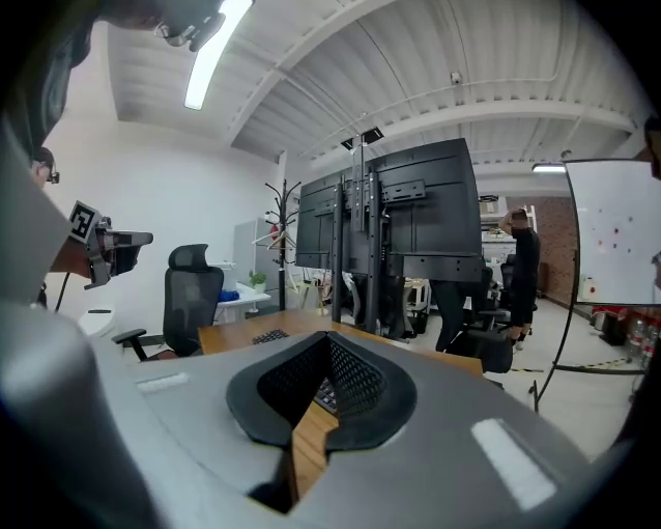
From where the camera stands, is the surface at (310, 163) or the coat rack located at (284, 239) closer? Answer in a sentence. Measured from the camera, the closer of the surface at (310, 163) and the coat rack located at (284, 239) is the coat rack located at (284, 239).
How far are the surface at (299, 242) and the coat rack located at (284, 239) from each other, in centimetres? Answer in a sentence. The distance separating the surface at (299, 242) and the coat rack located at (284, 239) is roughly 14.1 centimetres.
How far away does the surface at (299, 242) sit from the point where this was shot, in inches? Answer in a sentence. Looking through the camera, the surface at (299, 242) is about 47.7 inches away.
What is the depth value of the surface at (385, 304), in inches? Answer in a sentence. The estimated depth of the surface at (385, 304) from the camera is 46.4 inches.
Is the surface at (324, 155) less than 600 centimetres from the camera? Yes
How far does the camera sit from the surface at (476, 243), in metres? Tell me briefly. The depth of the surface at (476, 243) is 0.486 metres.
